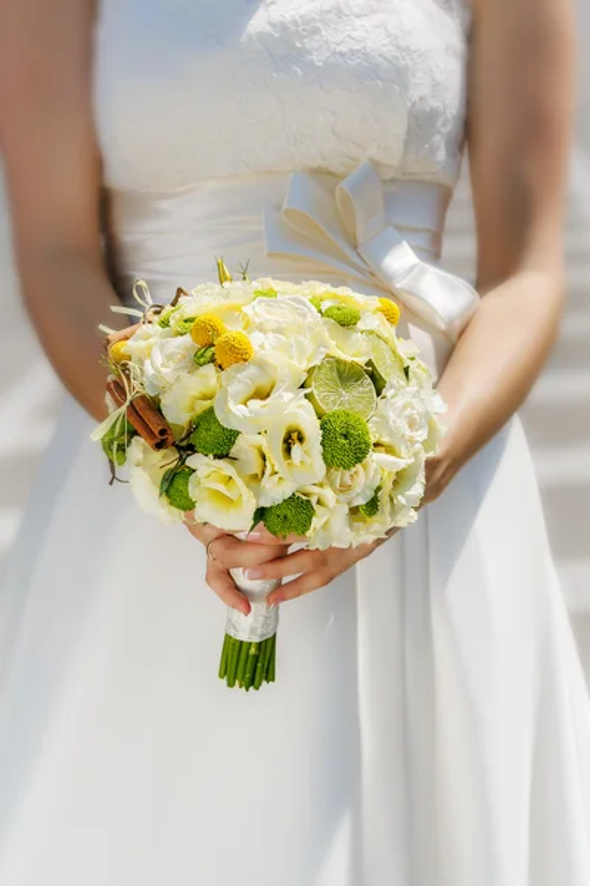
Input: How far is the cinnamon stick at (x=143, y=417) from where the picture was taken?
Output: Roughly 4.2ft
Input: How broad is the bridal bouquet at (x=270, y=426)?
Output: Roughly 0.8ft
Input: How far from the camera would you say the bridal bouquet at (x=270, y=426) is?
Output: Roughly 4.1ft
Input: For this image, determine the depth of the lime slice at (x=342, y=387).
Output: Roughly 4.1ft
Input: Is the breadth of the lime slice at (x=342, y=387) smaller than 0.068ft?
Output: No
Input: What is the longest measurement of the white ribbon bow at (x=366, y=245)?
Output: Roughly 0.6ft
